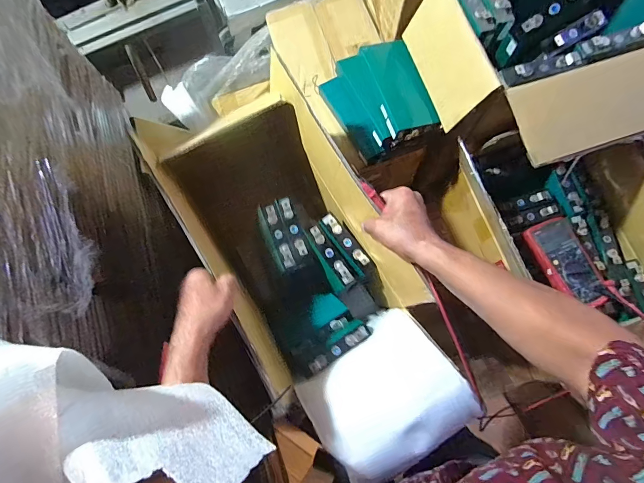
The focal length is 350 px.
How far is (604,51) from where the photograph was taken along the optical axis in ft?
1.858

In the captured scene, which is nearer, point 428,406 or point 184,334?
point 184,334

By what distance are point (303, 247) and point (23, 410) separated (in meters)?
0.495

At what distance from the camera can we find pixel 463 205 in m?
0.804

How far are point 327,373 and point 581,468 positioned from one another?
370 mm

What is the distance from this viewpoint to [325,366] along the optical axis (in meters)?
0.585

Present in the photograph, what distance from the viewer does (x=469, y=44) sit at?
59.3cm

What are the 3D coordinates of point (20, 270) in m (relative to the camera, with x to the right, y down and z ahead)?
(-0.339, 0.033, 0.393)

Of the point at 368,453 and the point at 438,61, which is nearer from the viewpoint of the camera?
the point at 368,453

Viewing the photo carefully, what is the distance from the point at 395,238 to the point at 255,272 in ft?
1.454

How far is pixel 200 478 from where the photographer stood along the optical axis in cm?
17.0

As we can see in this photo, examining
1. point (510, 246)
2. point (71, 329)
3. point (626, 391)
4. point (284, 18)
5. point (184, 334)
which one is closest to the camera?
point (626, 391)

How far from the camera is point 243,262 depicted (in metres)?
0.827

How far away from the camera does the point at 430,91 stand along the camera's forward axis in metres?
0.671

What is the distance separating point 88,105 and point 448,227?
862mm

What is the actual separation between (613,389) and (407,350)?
29.4 cm

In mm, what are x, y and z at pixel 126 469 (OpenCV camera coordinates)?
(-97, 114, 172)

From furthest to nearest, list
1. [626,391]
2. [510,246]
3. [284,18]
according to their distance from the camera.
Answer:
1. [284,18]
2. [510,246]
3. [626,391]

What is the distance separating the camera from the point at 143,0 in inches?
36.46

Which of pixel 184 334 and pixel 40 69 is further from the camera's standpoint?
pixel 40 69

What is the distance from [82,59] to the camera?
762 millimetres

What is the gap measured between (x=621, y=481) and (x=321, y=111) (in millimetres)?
787

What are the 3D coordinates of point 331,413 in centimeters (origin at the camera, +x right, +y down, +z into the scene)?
(1.5, 27.1, 54.6)
